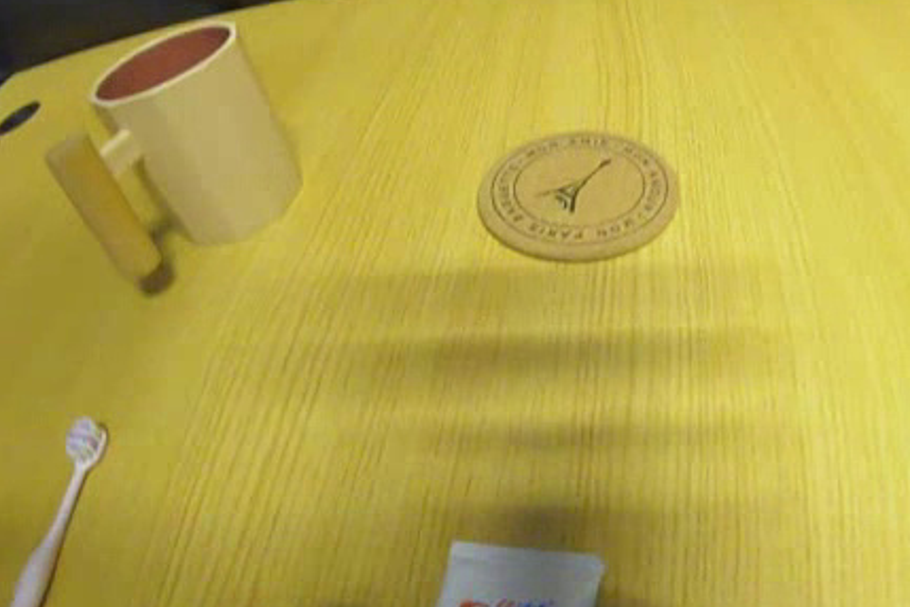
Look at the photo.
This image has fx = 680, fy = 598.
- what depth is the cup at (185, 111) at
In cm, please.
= 27.0
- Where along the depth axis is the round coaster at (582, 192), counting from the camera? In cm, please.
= 30.0
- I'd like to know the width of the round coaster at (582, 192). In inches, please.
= 3.5
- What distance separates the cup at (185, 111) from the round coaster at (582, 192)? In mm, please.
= 185
